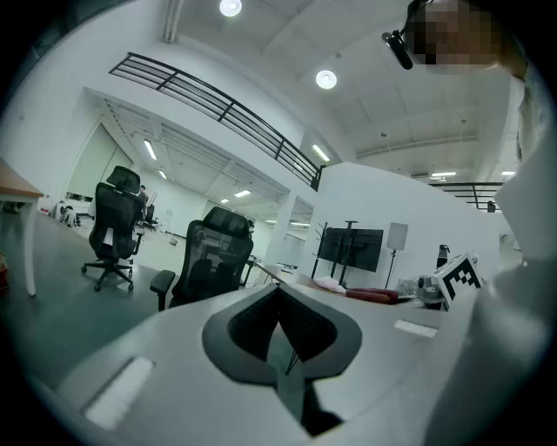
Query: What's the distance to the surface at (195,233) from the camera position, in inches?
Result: 32.3 inches or so.
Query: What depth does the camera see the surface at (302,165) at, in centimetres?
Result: Close to 350.6 centimetres.
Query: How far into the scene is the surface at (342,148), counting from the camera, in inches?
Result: Depth: 178.0 inches.
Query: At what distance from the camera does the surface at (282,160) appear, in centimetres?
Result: Around 307.5 centimetres.
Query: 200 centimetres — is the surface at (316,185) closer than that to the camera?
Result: nope
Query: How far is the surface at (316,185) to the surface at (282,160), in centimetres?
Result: Straight line: 132.6 centimetres.
